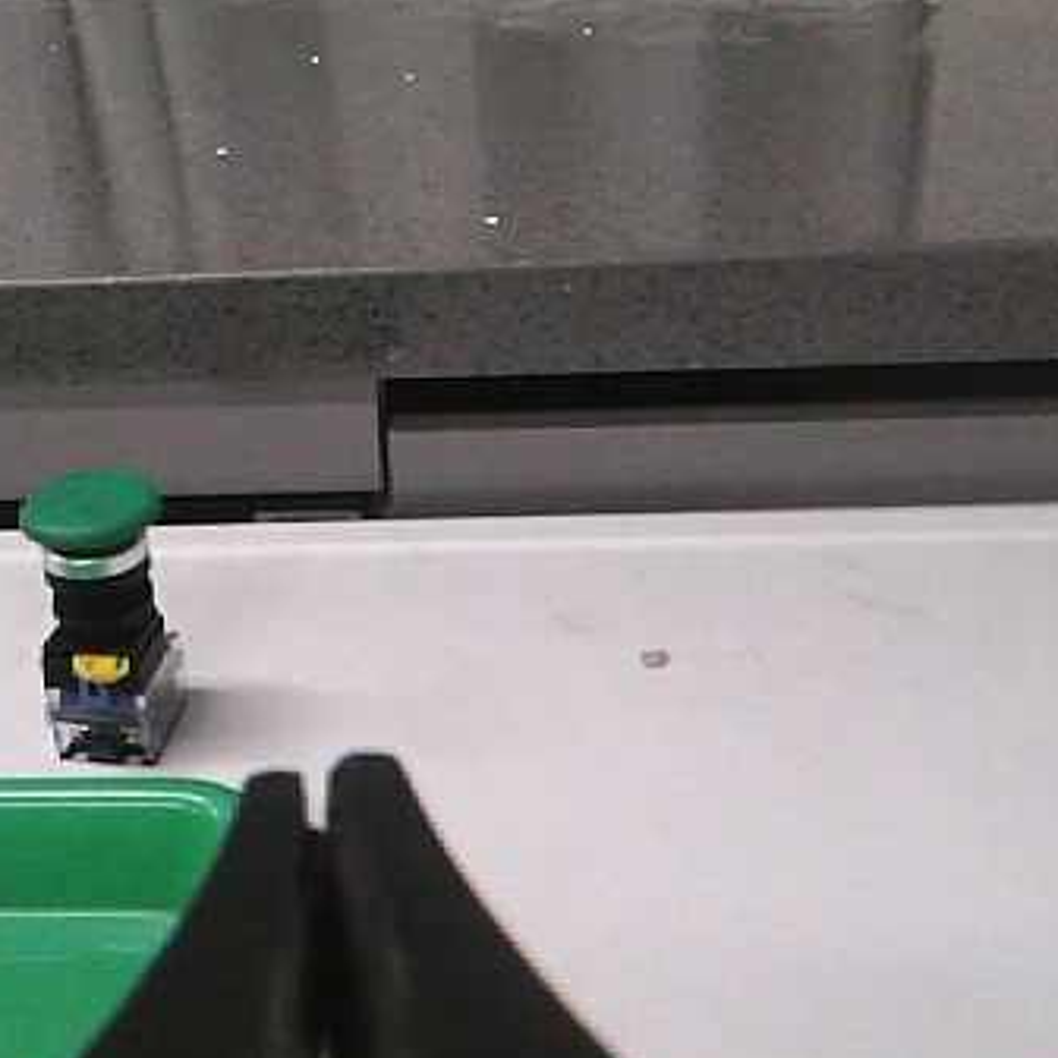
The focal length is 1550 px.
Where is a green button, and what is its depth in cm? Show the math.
Pixel: (89, 511)
Opposite edges: (23, 513), (159, 513)
Size in pixels = 159 − 23 = 136 px
Physical size ≈ 3.7 cm
Distance = focal length × physical size ÷ size in pixels = 1550 × 3.7 ÷ 136 = 42.2 cm
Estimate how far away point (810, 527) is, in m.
0.533
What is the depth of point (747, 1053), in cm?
33.3
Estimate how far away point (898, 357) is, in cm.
50.7
